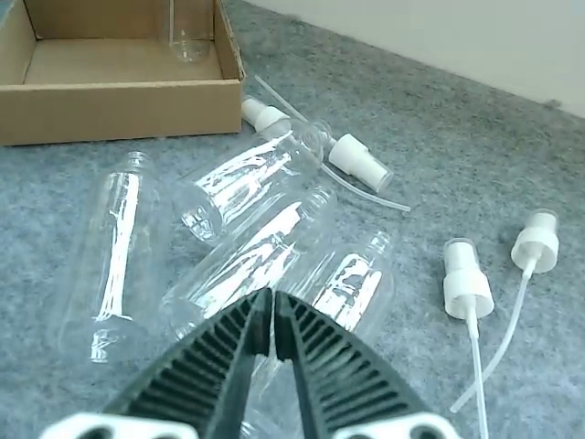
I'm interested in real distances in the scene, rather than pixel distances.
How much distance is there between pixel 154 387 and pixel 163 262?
0.459ft

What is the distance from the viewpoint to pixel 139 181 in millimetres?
249

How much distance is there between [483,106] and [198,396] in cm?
35.5

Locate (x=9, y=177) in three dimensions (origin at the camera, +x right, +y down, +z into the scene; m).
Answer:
(-0.173, -0.025, 0.243)

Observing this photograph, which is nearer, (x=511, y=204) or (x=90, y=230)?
(x=90, y=230)

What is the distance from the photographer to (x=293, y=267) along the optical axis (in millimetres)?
223

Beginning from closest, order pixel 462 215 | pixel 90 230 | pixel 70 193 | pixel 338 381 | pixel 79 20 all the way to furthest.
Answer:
pixel 338 381 < pixel 90 230 < pixel 70 193 < pixel 462 215 < pixel 79 20

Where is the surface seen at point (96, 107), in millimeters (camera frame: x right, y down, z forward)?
(-126, -69, 252)

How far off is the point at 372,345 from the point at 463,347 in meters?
0.046

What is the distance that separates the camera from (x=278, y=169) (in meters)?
0.253

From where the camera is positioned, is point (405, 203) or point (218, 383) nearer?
point (218, 383)

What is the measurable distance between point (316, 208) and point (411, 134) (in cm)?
11.7

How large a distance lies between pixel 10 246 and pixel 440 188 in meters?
0.257

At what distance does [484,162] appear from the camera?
0.309 m

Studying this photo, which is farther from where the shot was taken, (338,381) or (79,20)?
(79,20)

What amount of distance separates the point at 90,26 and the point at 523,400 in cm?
40.5

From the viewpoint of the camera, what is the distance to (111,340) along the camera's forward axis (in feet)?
0.611

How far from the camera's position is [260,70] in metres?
0.361

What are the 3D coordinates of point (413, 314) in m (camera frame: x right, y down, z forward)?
(0.057, 0.049, 0.214)

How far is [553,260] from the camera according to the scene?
232mm

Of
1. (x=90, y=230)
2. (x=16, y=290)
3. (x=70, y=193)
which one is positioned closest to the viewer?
(x=16, y=290)

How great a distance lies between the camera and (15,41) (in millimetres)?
296

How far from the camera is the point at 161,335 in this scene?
191 mm
